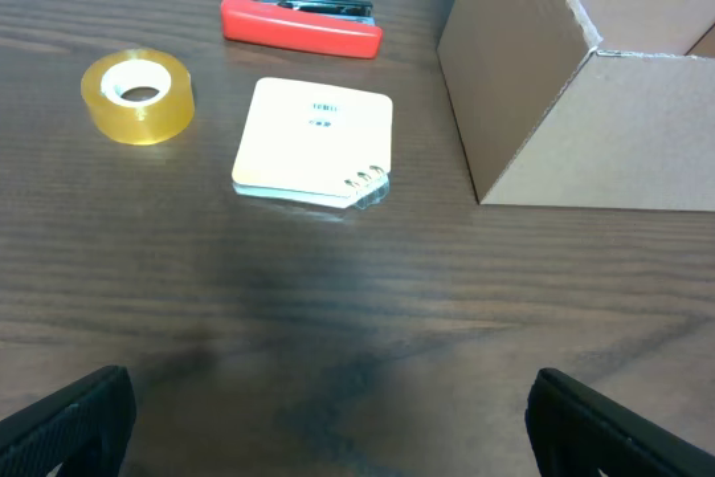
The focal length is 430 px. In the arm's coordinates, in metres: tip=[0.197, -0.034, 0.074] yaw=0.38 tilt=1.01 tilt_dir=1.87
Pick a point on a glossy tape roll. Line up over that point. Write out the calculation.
Glossy tape roll: at (137, 121)
Spot straight below the gripper: (295, 437)
Gap right in the picture ≈ -0.090 m
Gap up in the picture ≈ 0.147 m
Picture right, in the arm's axes = (cos(yaw), sin(yaw)) = (cos(0.38), sin(0.38)) = (0.929, 0.371)
Picture up, in the arm's axes = (-sin(yaw), cos(yaw)) = (-0.371, 0.929)
Move = gap right × picture right + gap up × picture up = -0.090 × (0.929, 0.371) + 0.147 × (-0.371, 0.929) = (-0.138, 0.103) m
Target = tip + move = (0.197, -0.034) + (-0.138, 0.103) = (0.059, 0.069) m
Distance to move = √((-0.138)² + 0.103²) = 0.172 m
Lined up before the move (within 0.02 m)? 0.172 ≥ 0.02, so no
